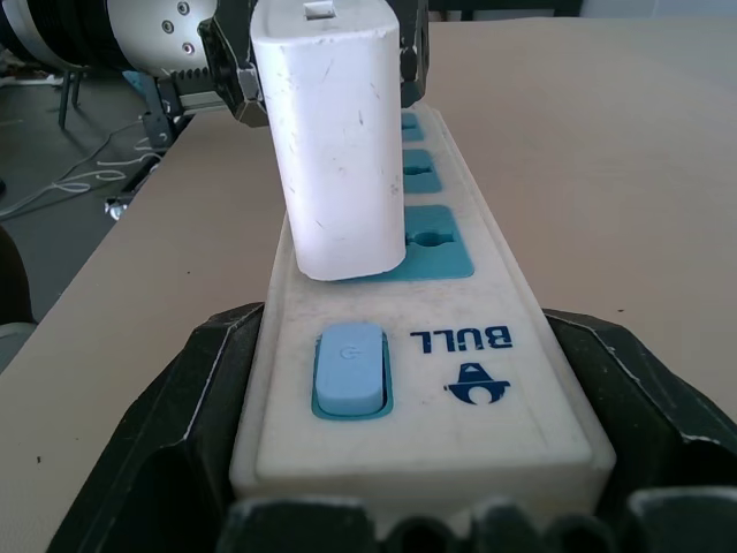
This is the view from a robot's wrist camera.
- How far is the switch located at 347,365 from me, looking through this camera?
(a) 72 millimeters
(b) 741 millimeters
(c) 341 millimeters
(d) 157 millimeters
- (a)
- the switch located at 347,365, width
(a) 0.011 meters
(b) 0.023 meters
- (a)
